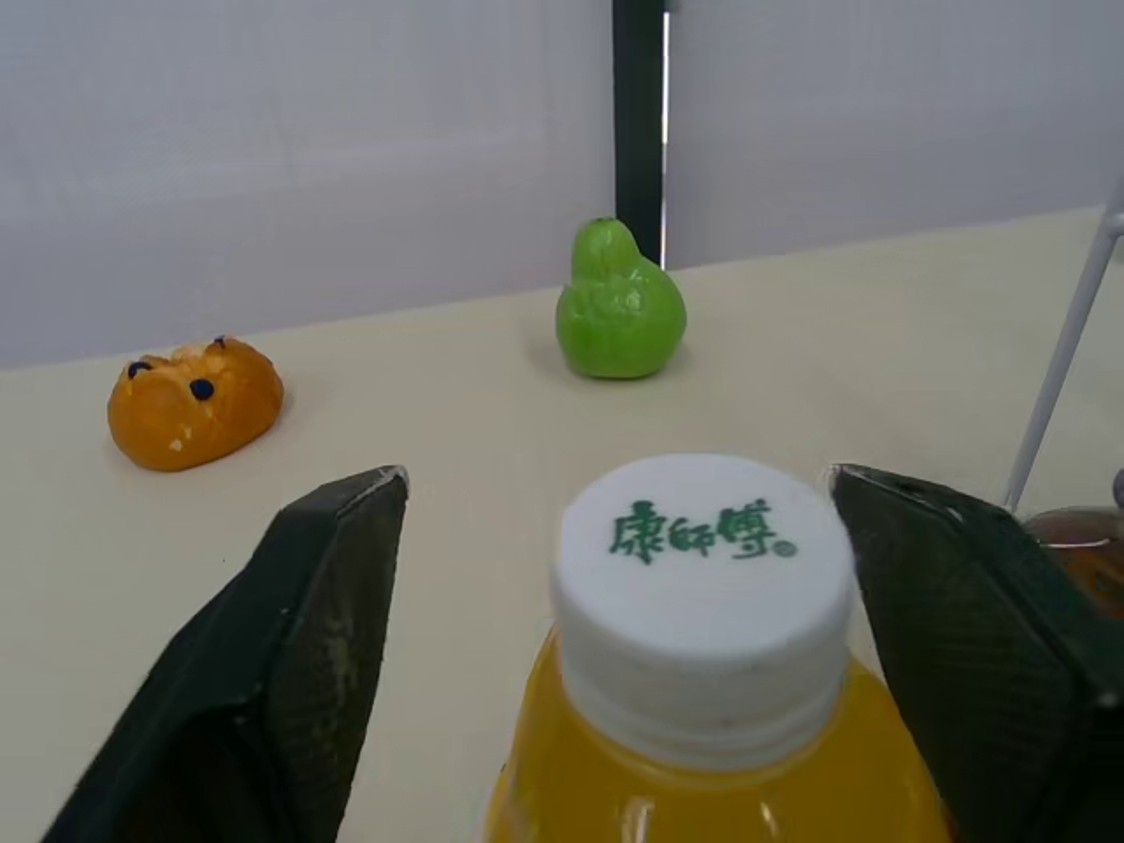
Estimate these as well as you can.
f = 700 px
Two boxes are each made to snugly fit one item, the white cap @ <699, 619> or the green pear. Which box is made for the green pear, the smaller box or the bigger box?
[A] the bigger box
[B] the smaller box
A
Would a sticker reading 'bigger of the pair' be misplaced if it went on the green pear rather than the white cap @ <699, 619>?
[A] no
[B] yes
A
